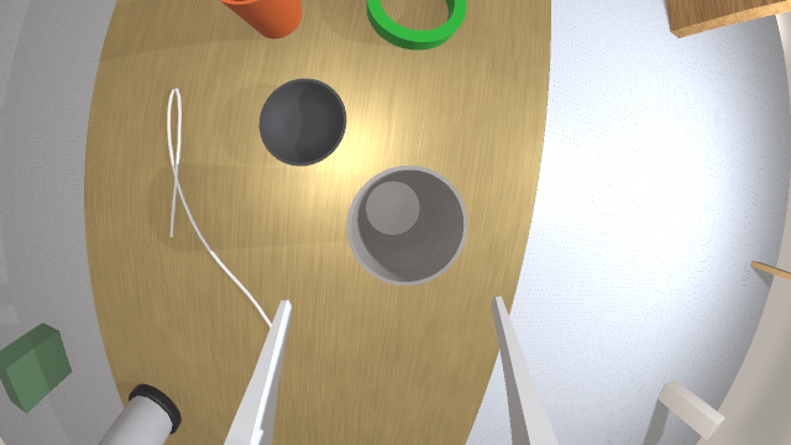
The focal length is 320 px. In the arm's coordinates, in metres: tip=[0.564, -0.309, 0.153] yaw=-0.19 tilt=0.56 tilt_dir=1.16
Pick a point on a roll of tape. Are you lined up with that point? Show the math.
Roll of tape: at (414, 37)
Spot straight below the gripper: (370, 222)
Error right in the image ≈ 0.047 m
Error up in the image ≈ 0.181 m
Image right, in the arm's axes = (cos(yaw), sin(yaw)) = (cos(-0.19), sin(-0.19)) = (0.982, -0.189)
Image up, in the arm's axes = (-sin(yaw), cos(yaw)) = (0.189, 0.982)
Move = error right × image right + error up × image up = 0.047 × (0.982, -0.189) + 0.181 × (0.189, 0.982) = (0.080, 0.169) m
New position = tip + move = (0.564, -0.309) + (0.080, 0.169) = (0.644, -0.140) m
Distance to move = √(0.080² + 0.169²) = 0.187 m
Lined up (within 0.02 m)? 0.187 ≥ 0.02, so no
